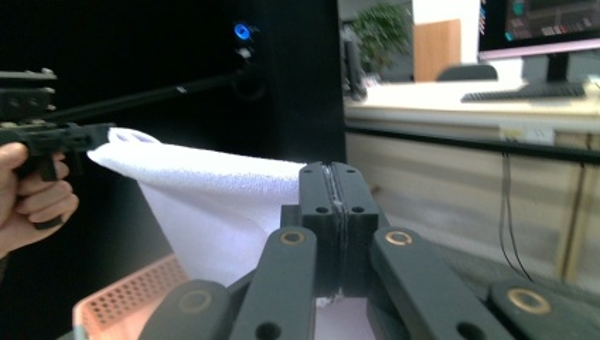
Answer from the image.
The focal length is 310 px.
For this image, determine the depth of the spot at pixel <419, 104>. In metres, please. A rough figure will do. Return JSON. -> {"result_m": 1.46}
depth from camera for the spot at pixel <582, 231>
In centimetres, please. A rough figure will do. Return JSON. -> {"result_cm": 117}
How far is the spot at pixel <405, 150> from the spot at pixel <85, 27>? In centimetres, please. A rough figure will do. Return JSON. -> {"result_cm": 140}
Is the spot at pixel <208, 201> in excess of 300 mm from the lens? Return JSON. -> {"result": false}
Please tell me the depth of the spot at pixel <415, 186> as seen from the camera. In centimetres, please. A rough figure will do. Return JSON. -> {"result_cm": 162}
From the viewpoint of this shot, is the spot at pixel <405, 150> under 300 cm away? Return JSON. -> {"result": true}
